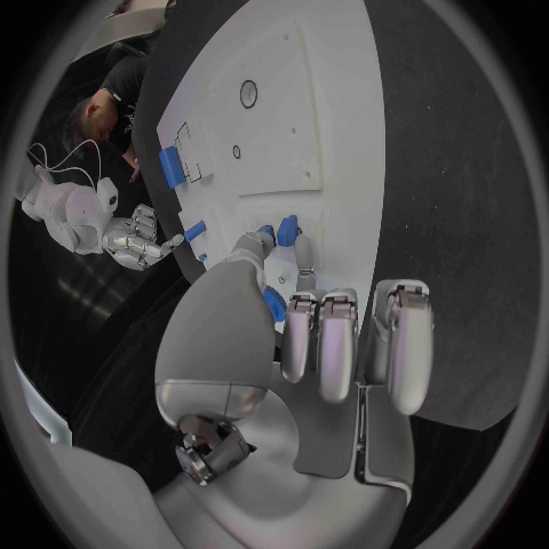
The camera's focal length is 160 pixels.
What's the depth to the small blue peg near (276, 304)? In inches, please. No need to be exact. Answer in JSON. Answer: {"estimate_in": 9}
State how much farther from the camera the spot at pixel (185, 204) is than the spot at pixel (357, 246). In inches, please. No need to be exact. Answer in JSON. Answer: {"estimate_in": 6}
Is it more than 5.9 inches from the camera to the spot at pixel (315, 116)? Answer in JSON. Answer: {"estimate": false}
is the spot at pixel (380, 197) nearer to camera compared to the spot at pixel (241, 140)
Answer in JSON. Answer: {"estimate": true}
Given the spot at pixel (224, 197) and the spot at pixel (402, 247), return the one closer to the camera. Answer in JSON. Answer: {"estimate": "spot at pixel (402, 247)"}
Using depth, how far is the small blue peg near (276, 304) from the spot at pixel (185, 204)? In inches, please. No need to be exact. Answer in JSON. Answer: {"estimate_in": 11}
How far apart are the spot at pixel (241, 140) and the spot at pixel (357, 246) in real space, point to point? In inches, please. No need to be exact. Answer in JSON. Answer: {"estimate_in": 6}
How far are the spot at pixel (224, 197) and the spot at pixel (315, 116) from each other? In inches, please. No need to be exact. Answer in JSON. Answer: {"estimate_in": 6}
